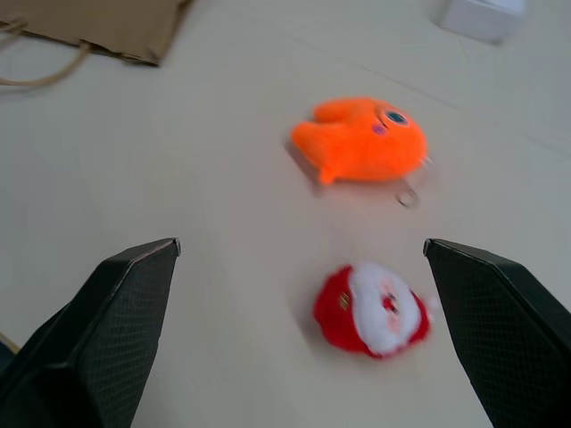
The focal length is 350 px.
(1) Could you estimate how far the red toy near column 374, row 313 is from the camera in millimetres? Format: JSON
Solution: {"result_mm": 193}
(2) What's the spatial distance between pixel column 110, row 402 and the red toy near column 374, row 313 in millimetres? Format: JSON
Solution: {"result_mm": 157}
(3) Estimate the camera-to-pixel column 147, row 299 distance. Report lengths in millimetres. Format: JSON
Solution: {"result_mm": 79}
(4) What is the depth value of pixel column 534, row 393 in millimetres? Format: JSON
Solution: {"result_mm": 60}
